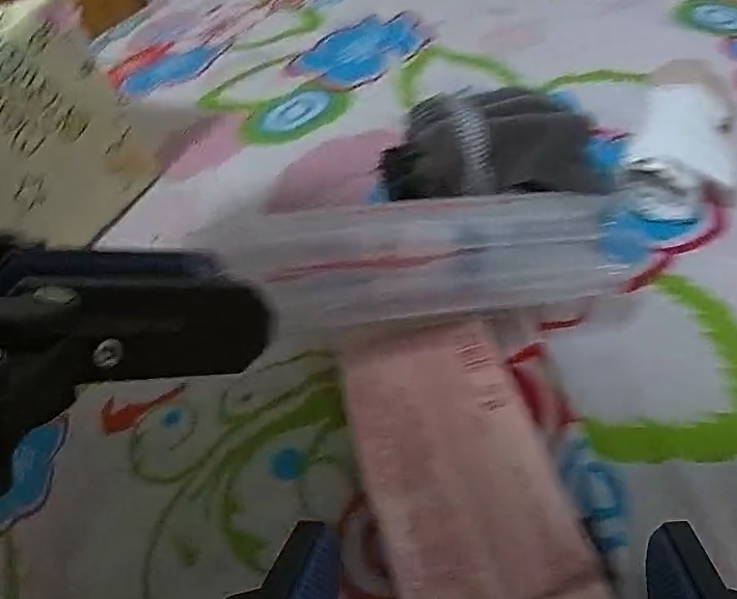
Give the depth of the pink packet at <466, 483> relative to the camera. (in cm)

12.7 cm

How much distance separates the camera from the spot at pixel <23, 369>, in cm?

8.3 cm

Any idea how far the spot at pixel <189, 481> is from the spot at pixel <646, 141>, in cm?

16.1 cm

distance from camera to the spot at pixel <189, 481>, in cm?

15.7 cm

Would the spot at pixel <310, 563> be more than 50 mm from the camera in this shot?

Yes

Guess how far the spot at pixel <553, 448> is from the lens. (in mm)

136 mm

